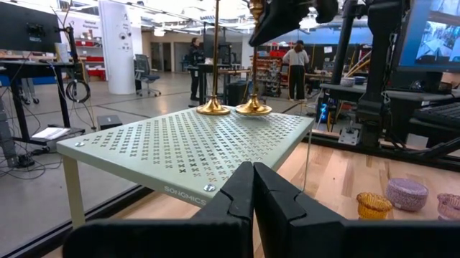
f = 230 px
(1) Which side would I find the gold candlestick at pixel x=211, y=108 on relative to my fingers, left or right? Answer in JSON.
Solution: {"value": "left"}
(2) What's the approach-axis offset to the gold candlestick at pixel x=211, y=108 from the fingertips (mm)? Answer in JSON.
Solution: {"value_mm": 417}
